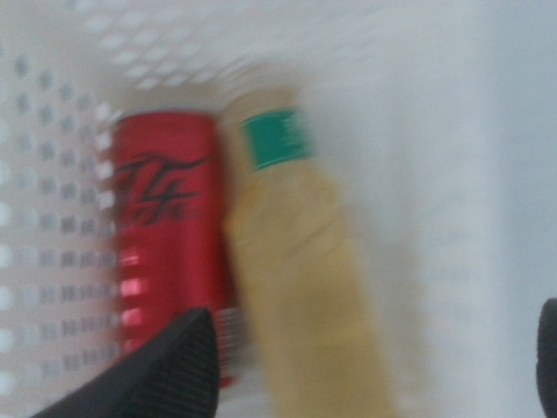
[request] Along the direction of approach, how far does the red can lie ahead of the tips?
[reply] 14.6 cm
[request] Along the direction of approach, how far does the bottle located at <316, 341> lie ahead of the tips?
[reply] 9.7 cm
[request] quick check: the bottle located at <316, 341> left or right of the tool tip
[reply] left
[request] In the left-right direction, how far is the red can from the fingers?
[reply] left by 9.6 cm
